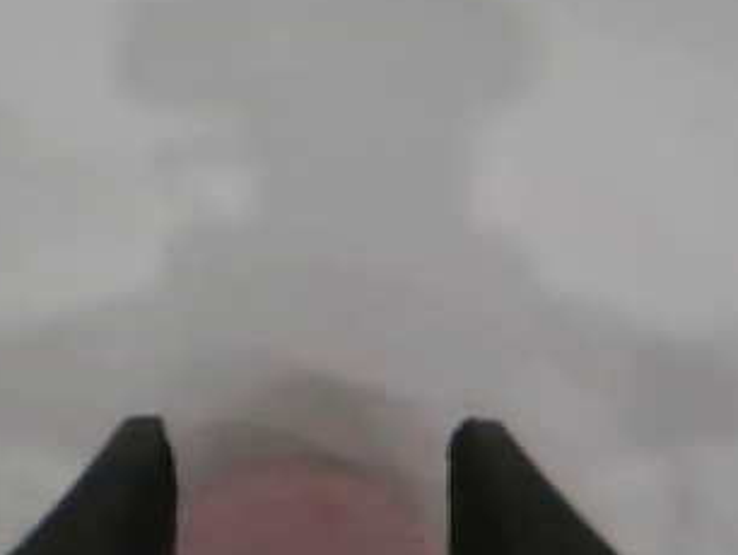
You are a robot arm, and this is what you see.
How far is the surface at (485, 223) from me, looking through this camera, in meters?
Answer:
The depth is 0.279 m.
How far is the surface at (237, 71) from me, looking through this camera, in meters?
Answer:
The depth is 0.275 m.
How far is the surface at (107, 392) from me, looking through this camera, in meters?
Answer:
The depth is 0.280 m.
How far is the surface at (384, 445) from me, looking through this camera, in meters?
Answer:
The depth is 0.282 m.
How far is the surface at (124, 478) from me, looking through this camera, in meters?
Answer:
The depth is 0.106 m.
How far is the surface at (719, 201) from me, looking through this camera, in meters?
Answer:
The depth is 0.281 m.
